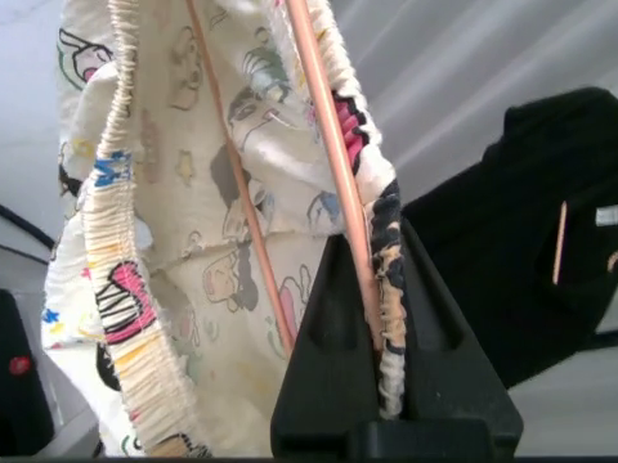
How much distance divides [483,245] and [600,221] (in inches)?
5.80

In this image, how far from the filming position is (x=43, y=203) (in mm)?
1045

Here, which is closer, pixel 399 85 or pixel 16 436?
pixel 16 436

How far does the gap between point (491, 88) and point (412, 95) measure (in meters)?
0.275

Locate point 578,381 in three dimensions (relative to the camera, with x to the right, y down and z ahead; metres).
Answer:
(0.733, 0.408, 1.084)

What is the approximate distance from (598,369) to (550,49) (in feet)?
2.730

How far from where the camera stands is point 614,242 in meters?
0.471

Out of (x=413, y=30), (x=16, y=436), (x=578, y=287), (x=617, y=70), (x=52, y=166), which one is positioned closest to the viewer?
(x=578, y=287)

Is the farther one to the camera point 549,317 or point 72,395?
point 72,395

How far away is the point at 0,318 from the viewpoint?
709 mm

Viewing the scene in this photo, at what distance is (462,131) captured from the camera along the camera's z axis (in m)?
1.229

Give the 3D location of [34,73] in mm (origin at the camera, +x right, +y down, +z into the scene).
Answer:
(-740, -426, 1161)

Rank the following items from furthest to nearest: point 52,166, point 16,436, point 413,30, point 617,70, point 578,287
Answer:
point 413,30 > point 52,166 > point 617,70 > point 16,436 > point 578,287

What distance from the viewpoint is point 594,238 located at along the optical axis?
0.491 meters

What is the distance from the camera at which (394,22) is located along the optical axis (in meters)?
1.329

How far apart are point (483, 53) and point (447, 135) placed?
0.819 ft

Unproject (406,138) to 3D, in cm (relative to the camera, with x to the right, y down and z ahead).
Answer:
(33.1, -31.7, 140.6)

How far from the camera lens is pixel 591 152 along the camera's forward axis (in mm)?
552

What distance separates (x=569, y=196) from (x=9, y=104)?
1274mm

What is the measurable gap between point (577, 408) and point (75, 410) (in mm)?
1209

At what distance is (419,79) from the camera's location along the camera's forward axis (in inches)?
51.84

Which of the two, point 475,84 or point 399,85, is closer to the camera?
point 475,84

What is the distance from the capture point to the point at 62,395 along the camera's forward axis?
698 millimetres
